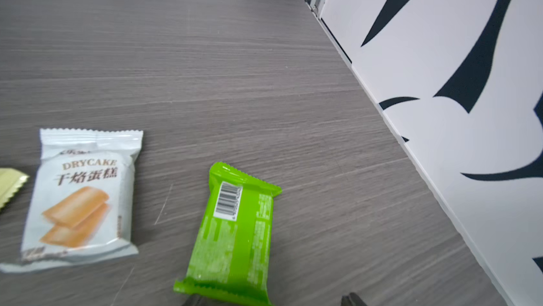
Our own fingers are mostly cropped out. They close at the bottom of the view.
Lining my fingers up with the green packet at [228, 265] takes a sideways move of 31 millimetres left.
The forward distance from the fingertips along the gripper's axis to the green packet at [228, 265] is 27 millimetres.
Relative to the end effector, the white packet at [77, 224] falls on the left.
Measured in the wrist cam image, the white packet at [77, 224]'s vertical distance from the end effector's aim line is 17 millimetres up.
